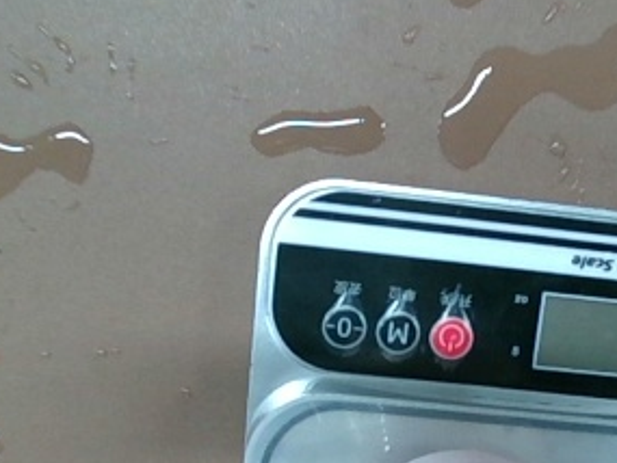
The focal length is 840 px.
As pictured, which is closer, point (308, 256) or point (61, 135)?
point (308, 256)

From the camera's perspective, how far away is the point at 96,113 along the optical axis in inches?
9.59

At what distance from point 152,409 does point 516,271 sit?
0.11 meters

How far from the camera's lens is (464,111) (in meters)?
0.24

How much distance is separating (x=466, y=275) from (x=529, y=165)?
0.04 meters

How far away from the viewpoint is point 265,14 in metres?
0.24

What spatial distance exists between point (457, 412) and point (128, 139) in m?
0.12

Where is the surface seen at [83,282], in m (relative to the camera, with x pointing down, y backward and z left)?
(0.015, -0.247, 0.064)

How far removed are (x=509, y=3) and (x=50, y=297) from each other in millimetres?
153

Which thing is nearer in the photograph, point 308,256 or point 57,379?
point 308,256

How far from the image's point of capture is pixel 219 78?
0.794 ft

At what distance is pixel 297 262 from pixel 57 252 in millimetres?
71

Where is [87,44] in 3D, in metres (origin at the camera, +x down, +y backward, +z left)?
(-0.049, -0.242, 0.059)

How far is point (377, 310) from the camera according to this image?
0.736 ft

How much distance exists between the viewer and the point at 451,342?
0.22 m

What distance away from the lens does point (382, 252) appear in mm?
222

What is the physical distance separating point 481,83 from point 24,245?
0.14 m

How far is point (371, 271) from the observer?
8.78 inches

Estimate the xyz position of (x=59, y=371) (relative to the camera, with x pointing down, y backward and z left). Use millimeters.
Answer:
(41, -249, 72)

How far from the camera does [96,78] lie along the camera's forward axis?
0.797ft
